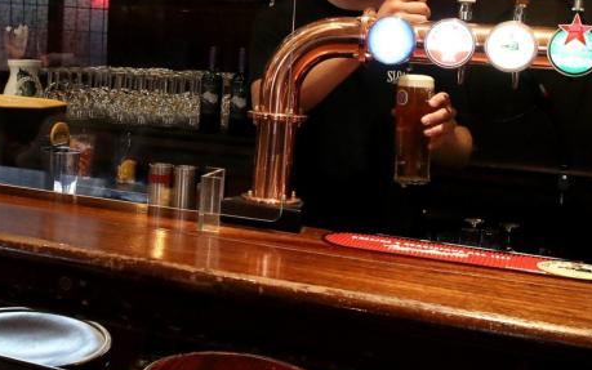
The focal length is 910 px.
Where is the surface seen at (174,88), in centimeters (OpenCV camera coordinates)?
(-31, -25, 234)

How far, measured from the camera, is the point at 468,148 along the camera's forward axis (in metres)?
2.38

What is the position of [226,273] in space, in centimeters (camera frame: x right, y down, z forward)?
(-10, 13, 137)

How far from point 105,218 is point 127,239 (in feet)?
0.62

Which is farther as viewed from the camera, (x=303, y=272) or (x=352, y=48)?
(x=352, y=48)

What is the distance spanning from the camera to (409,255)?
64.2 inches

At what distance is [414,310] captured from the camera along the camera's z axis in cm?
127

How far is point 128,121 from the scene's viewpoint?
2.13m

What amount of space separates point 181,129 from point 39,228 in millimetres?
698

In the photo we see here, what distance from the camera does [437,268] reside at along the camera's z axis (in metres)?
1.55

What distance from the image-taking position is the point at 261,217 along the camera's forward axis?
69.8 inches

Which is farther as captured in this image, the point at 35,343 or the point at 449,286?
the point at 35,343

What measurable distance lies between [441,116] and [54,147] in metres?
0.88

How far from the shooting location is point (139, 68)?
222 centimetres

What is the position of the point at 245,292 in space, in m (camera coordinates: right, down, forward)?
(-0.07, 0.16, 1.35)

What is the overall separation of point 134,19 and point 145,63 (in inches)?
4.4

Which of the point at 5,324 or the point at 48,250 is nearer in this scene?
the point at 48,250

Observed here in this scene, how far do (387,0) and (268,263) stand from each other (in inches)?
23.8

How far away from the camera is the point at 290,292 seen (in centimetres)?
133

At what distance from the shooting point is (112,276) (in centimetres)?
143

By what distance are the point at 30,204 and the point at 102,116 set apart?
363 millimetres
